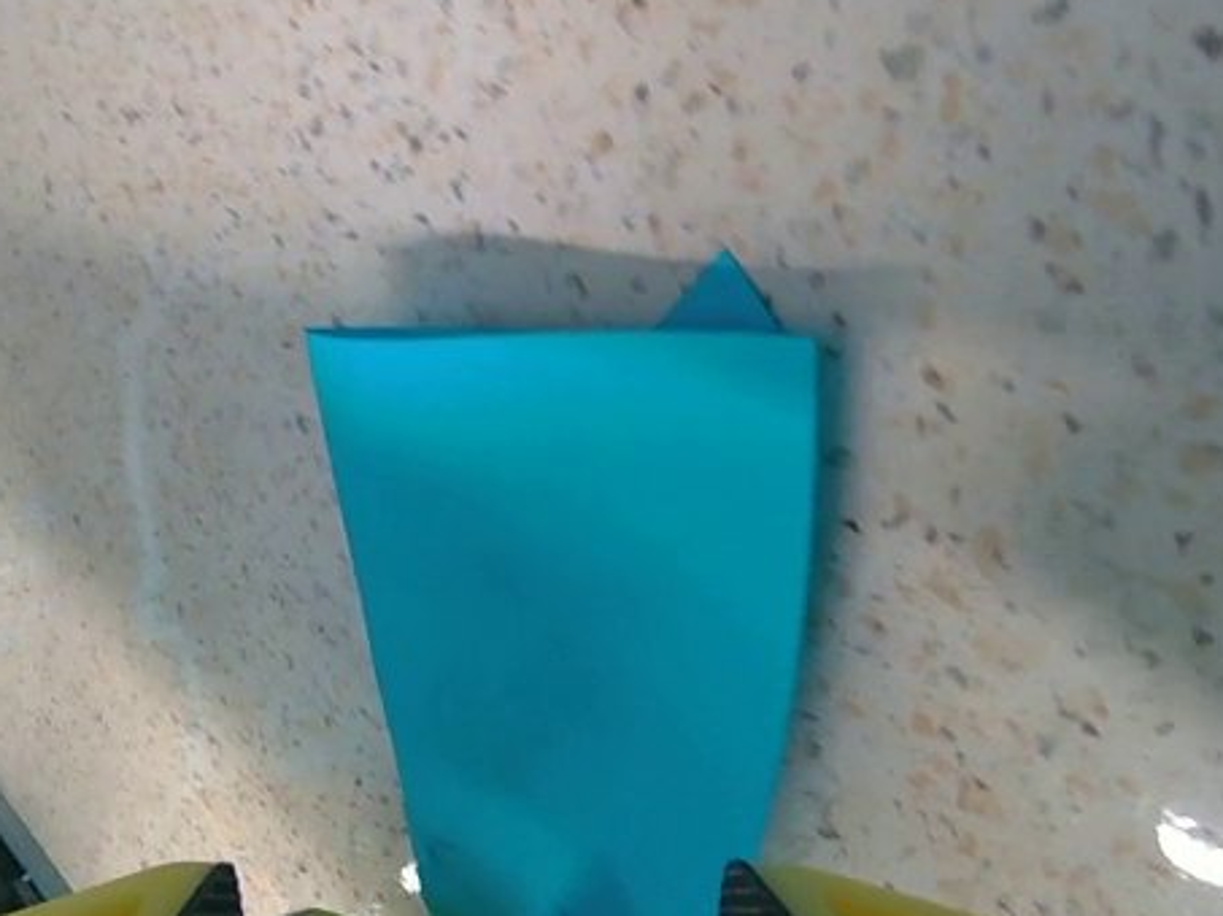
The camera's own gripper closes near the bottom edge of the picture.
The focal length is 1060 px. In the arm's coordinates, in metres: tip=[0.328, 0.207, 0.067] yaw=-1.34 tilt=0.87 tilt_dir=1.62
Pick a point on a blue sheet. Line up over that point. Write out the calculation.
Blue sheet: at (579, 509)
Where the gripper would land: (854, 695)
Offset right in the image ≈ -0.045 m
Offset up in the image ≈ 0.014 m
Image right, in the arm's axes = (cos(yaw), sin(yaw)) = (cos(-1.34), sin(-1.34)) = (0.229, -0.973)
Image up, in the arm's axes = (-sin(yaw), cos(yaw)) = (0.973, 0.229)
Move = offset right × image right + offset up × image up = -0.045 × (0.229, -0.973) + 0.014 × (0.973, 0.229) = (0.003, 0.047) m
Target = tip + move = (0.328, 0.207) + (0.003, 0.047) = (0.331, 0.254) m
Length of the move = √(0.003² + 0.047²) = 0.047 m
Lined up to begin with (within 0.02 m)? 0.047 ≥ 0.02, so no
